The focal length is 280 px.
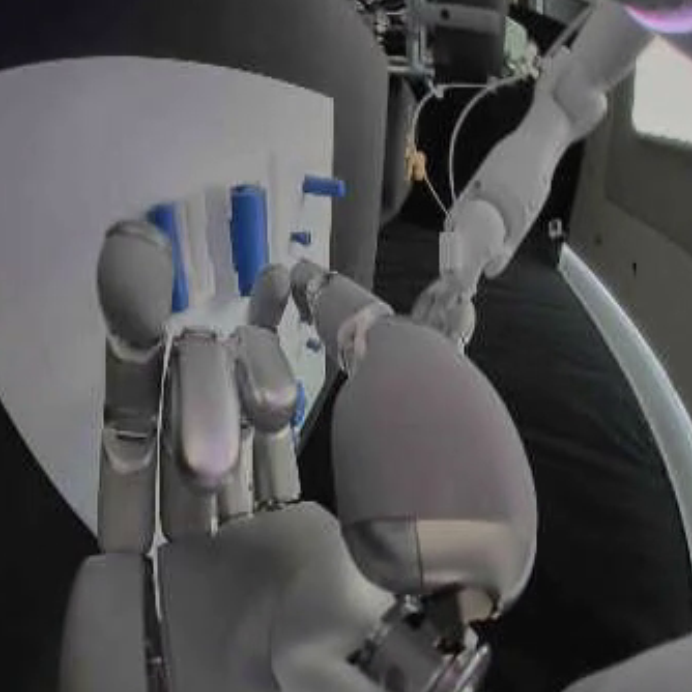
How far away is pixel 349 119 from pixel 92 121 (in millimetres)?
388

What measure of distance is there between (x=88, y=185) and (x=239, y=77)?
0.124 metres

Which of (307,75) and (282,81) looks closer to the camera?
(282,81)

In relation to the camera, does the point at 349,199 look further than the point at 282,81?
Yes

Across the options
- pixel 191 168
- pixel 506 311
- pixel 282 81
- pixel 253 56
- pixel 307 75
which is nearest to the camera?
pixel 191 168

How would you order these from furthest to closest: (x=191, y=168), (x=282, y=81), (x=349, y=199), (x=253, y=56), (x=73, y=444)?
(x=349, y=199) → (x=282, y=81) → (x=253, y=56) → (x=191, y=168) → (x=73, y=444)

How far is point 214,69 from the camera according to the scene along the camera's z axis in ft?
0.417

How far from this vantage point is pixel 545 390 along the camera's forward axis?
4.387 feet

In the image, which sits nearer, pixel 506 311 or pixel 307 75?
pixel 307 75

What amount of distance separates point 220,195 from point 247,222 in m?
0.030

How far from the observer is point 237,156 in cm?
16.7

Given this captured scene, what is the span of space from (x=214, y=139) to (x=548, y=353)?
6.396ft

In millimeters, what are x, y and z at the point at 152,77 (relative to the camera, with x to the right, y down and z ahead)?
(-91, -110, 92)

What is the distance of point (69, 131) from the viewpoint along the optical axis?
6.2 cm

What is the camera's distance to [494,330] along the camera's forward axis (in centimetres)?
166.6

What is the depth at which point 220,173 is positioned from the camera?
0.513ft

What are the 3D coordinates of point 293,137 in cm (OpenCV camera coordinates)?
(-4.5, -15.8, 23.2)

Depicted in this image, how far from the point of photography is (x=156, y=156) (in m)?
0.109

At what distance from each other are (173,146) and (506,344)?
5.951 feet

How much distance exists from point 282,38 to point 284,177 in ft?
0.347

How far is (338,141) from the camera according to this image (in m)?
0.354

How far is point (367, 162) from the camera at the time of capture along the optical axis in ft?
1.743

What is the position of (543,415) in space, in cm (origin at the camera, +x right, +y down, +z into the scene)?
(100.2, 27.1, 122.0)
